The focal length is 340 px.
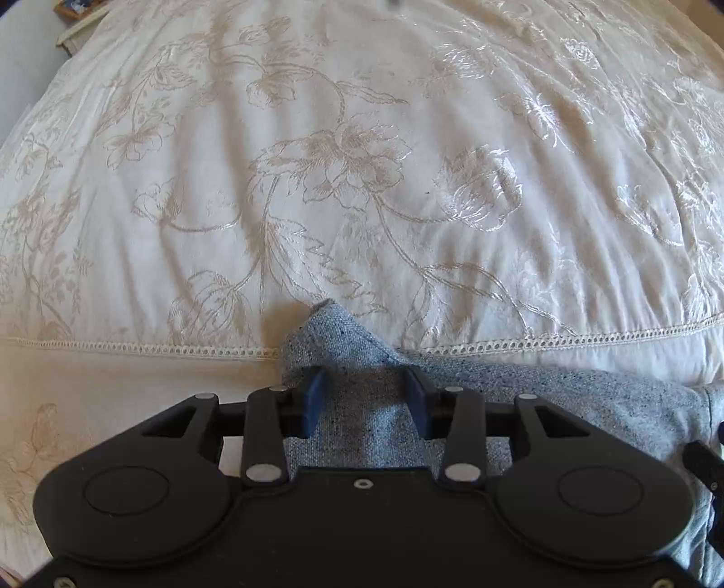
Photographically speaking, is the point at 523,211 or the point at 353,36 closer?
the point at 523,211

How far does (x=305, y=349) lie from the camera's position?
146 millimetres

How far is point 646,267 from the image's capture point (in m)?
0.178

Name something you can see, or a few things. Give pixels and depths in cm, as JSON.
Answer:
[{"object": "pants", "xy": [362, 434], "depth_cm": 14.1}]

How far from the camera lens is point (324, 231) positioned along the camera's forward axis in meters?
0.193

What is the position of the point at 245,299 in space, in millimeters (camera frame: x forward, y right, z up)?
(179, -66, -2)

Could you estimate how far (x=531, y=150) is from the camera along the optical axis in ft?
0.678

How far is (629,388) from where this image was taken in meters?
0.149

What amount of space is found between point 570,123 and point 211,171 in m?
0.288

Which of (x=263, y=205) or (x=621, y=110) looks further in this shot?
(x=621, y=110)

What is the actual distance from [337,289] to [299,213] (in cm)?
5.7

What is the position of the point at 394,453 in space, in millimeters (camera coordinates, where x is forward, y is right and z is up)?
(140, 14, -72)

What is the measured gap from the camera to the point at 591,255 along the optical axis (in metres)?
0.183

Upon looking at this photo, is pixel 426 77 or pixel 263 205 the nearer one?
pixel 263 205

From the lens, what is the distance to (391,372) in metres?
0.145

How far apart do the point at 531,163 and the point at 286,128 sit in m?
0.178

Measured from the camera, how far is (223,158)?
21.4 centimetres

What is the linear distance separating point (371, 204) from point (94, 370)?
0.665 ft
